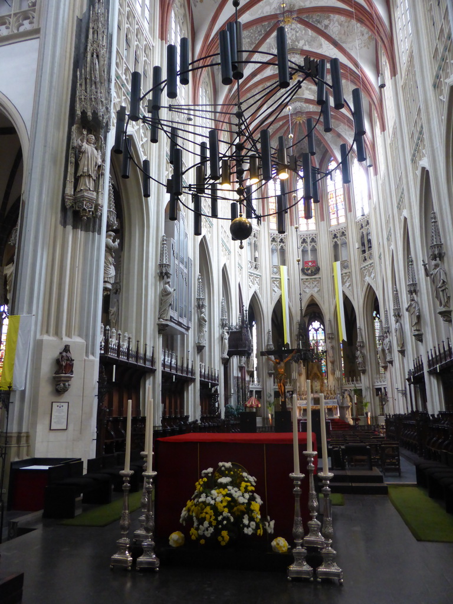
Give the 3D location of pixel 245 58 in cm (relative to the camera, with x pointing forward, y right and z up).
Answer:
(2419, 103, 1307)

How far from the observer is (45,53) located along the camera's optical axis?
1020cm

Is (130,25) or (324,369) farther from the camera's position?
(324,369)

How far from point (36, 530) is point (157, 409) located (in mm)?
8389

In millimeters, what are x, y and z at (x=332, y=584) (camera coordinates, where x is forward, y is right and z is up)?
(3514, 824, -2197)

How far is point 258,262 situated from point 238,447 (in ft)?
92.9

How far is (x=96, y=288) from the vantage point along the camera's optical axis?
1003cm

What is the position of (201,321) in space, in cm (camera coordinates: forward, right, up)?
(1977, -110, -84)

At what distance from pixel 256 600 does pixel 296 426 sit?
50.6 inches

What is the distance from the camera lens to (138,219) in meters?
14.5

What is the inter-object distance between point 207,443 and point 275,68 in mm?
28316

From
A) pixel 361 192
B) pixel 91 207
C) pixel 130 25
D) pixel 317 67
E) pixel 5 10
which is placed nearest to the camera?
pixel 317 67

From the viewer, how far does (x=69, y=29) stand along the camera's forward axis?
417 inches

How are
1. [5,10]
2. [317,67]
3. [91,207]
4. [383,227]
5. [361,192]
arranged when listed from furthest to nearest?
[361,192] → [383,227] → [5,10] → [91,207] → [317,67]

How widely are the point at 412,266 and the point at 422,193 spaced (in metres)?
2.69

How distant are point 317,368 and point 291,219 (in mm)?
11220

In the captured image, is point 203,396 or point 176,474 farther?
point 203,396

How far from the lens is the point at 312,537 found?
12.7 ft

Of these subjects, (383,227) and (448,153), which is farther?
(383,227)

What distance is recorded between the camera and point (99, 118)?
10266 millimetres

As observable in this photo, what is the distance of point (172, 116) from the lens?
17.7 meters

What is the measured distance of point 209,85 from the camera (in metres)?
24.3

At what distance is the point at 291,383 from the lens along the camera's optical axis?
105 ft
